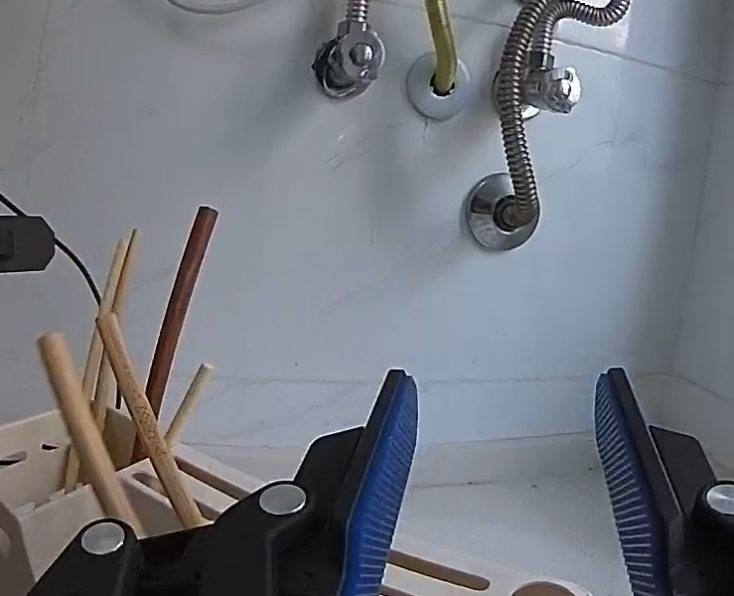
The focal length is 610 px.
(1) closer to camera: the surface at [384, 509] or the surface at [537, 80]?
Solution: the surface at [384, 509]
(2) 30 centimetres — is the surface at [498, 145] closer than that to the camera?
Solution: nope
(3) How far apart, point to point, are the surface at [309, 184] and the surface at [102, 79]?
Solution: ~18.0 centimetres
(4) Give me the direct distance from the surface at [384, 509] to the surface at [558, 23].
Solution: ~47.3 centimetres
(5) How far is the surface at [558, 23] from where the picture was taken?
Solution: ~45.6 centimetres
